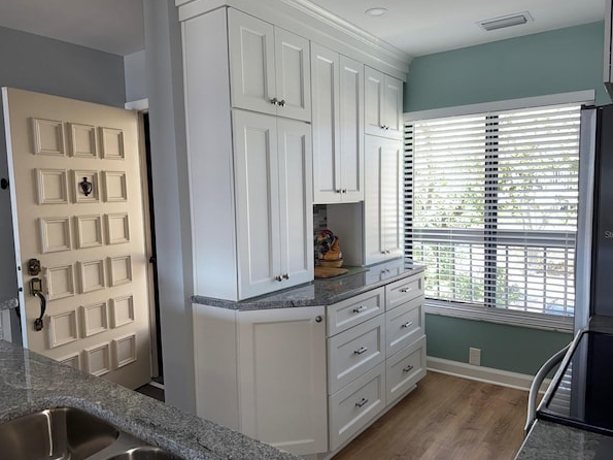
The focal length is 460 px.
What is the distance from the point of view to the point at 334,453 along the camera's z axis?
2452mm

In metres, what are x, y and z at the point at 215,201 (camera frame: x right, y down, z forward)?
(-0.44, -0.14, 2.22)

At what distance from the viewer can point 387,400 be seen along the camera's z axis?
9.36ft

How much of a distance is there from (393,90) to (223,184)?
1.84 m

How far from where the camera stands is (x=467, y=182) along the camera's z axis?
134 inches

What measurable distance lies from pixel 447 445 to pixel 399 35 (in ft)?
8.48

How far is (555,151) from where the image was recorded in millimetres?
3039

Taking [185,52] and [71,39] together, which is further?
[71,39]

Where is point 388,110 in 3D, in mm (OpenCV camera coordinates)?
(617, -889, 3401)

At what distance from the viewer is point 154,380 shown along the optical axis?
3399 mm

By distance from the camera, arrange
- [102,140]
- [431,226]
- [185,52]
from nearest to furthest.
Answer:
[185,52]
[102,140]
[431,226]

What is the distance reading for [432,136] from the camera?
3549mm

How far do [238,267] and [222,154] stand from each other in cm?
55

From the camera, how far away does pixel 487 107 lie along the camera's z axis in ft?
10.7

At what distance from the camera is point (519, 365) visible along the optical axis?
328 centimetres

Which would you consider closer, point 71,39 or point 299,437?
point 299,437

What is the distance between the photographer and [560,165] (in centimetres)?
302

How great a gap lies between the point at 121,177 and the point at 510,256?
9.17ft

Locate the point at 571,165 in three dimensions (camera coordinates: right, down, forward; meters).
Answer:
(1.75, -0.43, 2.98)

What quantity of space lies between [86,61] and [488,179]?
2.96m

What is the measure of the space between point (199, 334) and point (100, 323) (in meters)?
1.08

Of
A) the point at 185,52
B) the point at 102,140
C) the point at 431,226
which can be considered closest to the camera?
the point at 185,52

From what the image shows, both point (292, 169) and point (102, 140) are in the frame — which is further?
point (102, 140)
